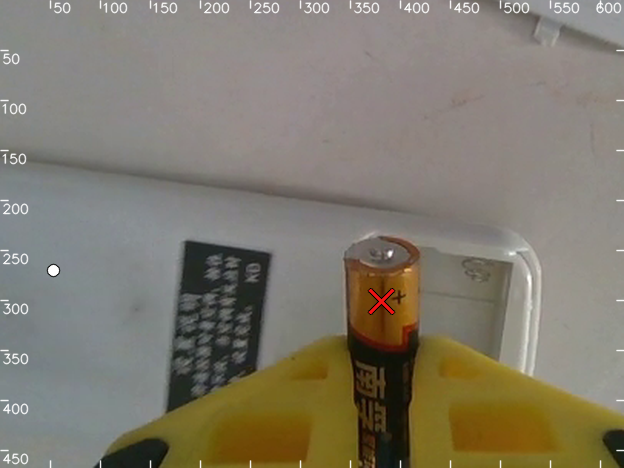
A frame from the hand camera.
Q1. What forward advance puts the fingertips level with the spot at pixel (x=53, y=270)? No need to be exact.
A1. 1 inch

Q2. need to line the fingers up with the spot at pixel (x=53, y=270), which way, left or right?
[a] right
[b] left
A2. [b] left

